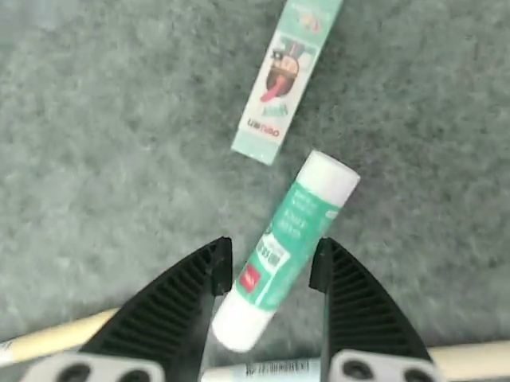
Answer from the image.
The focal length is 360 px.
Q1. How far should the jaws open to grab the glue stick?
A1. 1.9 cm

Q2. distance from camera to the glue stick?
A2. 12.8 cm

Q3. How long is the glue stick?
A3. 8.4 cm

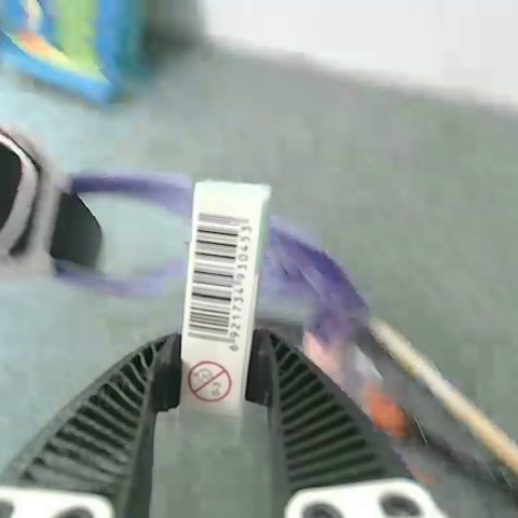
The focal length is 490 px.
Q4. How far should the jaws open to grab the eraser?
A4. 1.7 cm

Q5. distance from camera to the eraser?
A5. 11.8 cm

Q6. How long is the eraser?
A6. 5.8 cm

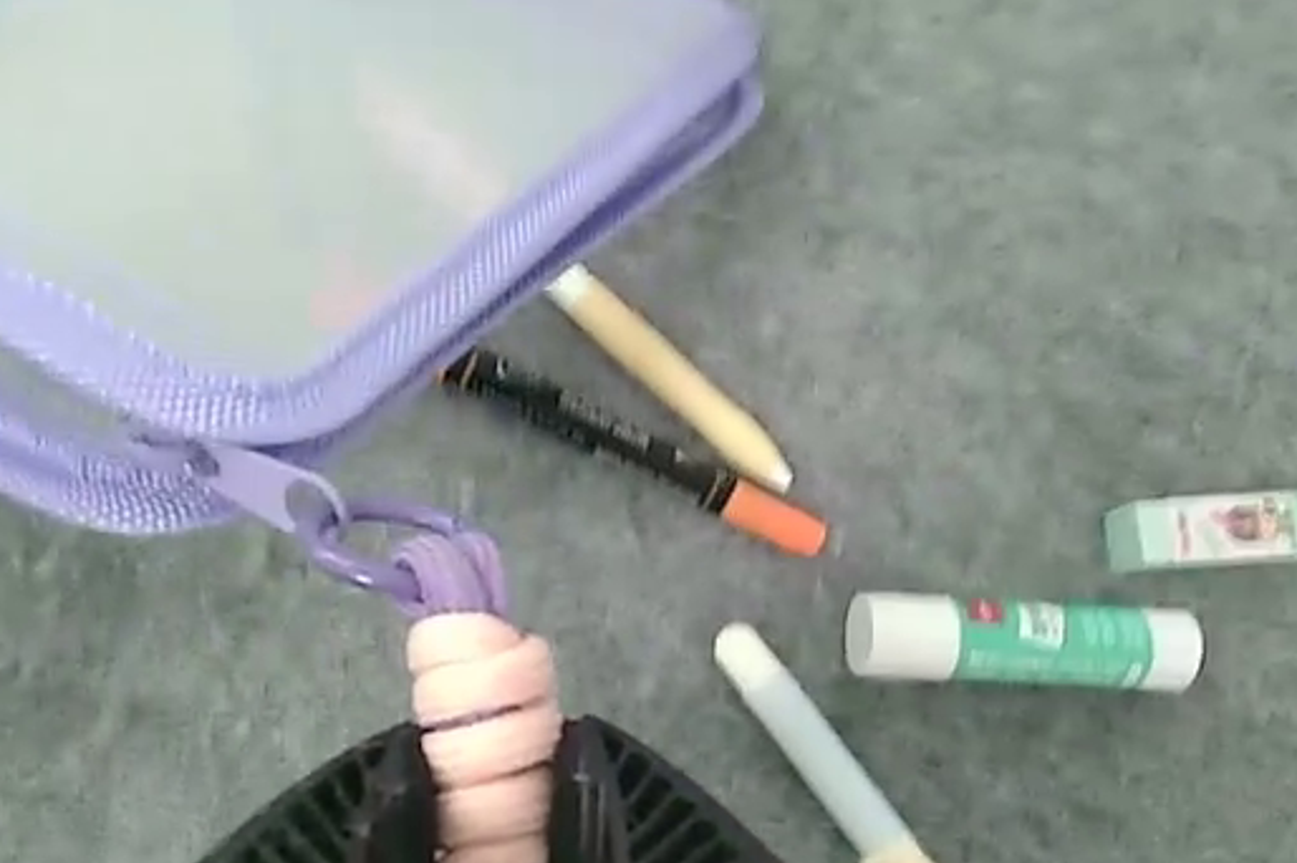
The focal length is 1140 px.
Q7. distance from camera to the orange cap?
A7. 27.3 cm

